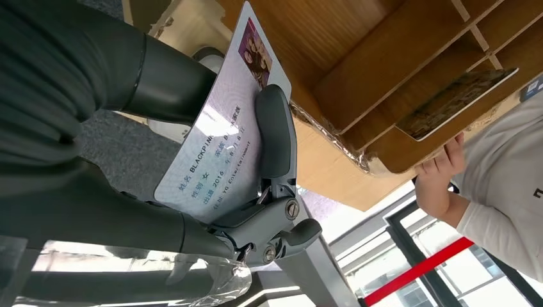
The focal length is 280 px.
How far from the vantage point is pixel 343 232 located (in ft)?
10.87

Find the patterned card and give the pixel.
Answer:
(454, 103)

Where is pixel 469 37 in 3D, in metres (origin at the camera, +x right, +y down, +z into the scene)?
(0.124, -0.075, 0.170)

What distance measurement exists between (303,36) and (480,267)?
3.73 metres

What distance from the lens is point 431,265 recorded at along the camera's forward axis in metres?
1.31

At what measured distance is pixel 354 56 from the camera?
0.676 feet

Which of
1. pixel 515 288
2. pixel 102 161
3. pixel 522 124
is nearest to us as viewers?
pixel 522 124

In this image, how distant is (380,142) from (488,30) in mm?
100

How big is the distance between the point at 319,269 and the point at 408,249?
2584 millimetres

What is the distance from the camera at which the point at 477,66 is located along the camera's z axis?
0.18 metres

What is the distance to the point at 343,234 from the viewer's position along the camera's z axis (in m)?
3.38

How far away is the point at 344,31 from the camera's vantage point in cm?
20.2

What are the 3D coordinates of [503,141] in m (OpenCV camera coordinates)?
(0.602, -0.042, 0.704)

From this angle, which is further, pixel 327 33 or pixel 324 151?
pixel 324 151

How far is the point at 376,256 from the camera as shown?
3.87 meters

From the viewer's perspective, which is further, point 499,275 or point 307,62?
point 499,275

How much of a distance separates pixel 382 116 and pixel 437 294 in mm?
3498

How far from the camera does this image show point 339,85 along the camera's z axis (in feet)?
0.68
